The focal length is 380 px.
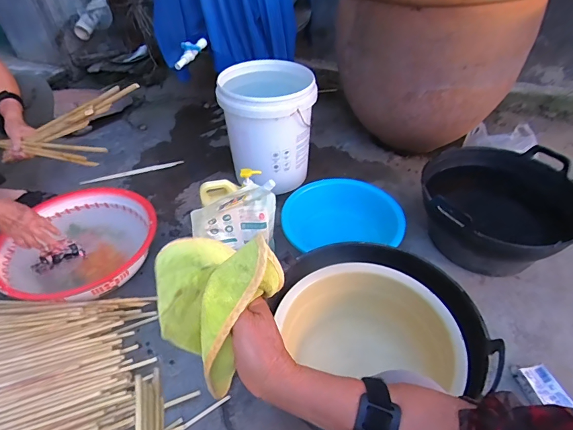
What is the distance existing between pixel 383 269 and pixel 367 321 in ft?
0.40

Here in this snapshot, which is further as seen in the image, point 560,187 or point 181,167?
point 181,167

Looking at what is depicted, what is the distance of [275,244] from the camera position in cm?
102.5

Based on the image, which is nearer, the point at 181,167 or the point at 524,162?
the point at 524,162

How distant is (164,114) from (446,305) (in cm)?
134.5

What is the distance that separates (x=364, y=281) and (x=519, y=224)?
0.51 metres

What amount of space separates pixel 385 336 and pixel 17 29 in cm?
197.1

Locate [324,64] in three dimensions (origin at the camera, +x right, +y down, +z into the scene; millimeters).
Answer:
(187, -731, 1818)

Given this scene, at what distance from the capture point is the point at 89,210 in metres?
1.09

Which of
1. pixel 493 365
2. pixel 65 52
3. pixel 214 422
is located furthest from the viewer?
pixel 65 52

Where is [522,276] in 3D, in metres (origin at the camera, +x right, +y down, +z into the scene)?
(0.601, 0.156, 0.938)

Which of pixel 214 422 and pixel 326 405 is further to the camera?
pixel 214 422

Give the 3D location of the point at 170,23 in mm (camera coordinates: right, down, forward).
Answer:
(-399, -663, 1318)

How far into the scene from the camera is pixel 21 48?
173.7 centimetres

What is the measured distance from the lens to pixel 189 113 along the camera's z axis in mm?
1616

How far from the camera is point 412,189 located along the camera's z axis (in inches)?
48.09

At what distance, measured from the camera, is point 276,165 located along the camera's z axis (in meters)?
1.15

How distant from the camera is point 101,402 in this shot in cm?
72.4

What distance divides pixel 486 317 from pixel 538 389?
0.17m

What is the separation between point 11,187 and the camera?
1110mm

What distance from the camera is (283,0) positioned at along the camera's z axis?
126.0 centimetres

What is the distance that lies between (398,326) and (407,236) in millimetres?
391

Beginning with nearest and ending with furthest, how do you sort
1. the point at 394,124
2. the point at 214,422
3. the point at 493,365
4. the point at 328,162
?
the point at 493,365 → the point at 214,422 → the point at 394,124 → the point at 328,162
